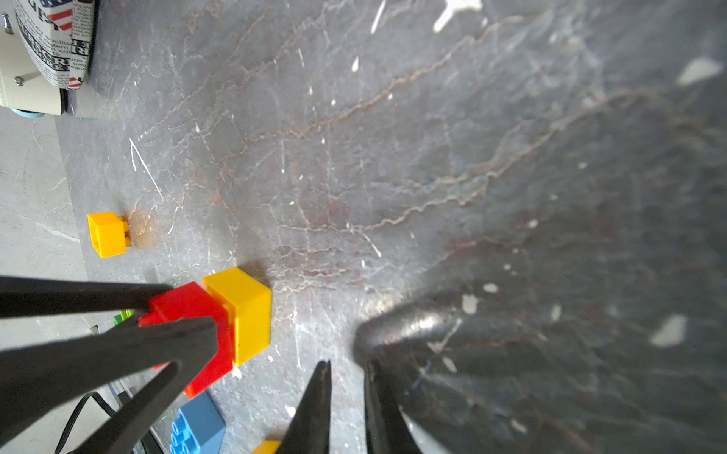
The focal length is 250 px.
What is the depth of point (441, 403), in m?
0.08
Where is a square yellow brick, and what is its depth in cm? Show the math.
Pixel: (107, 226)
Edges: (106, 212), (113, 255)
Apparent size = √((113 − 106)² + (255 − 212)²) = 44 px
True size ≈ 4.0 cm
Depth = focal length × true size / apparent size = 250 × 4.0 / 44 = 22.7 cm
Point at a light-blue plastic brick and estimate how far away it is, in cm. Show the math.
Pixel: (198, 426)
Edges: (172, 423), (224, 423)
Apparent size = 224 − 172 = 52 px
True size ≈ 3.6 cm
Depth = focal length × true size / apparent size = 250 × 3.6 / 52 = 17.3 cm
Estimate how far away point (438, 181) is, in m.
0.07
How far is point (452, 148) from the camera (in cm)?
6.8
